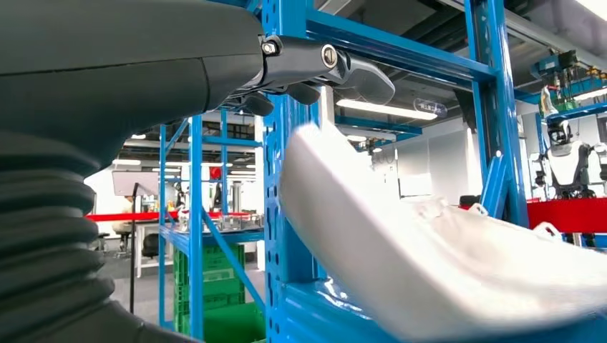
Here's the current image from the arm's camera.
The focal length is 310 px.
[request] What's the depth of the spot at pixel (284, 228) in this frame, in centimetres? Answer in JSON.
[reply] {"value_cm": 25.0}
